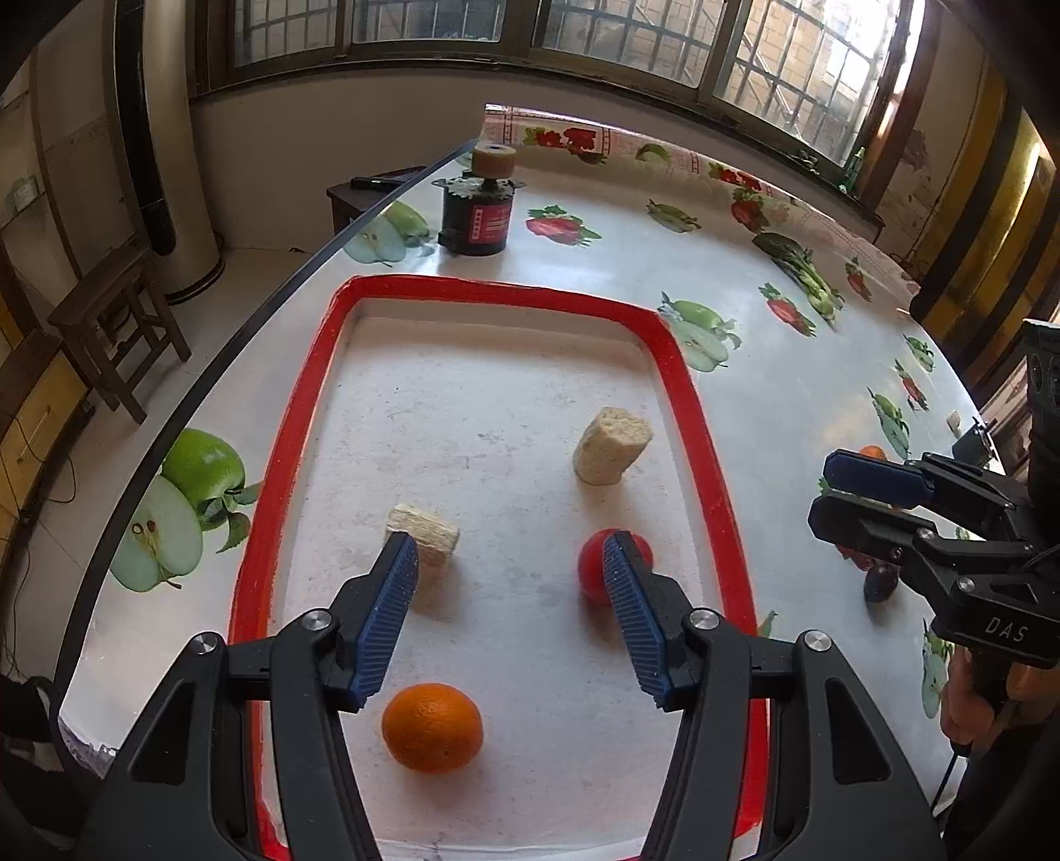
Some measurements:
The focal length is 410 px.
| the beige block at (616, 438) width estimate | 0.027 m |
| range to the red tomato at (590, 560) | 0.156 m |
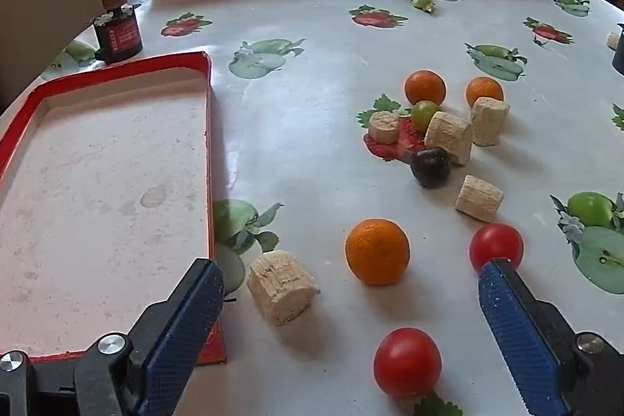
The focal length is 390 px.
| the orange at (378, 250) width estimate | 0.034 m |
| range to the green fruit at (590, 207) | 0.255 m |
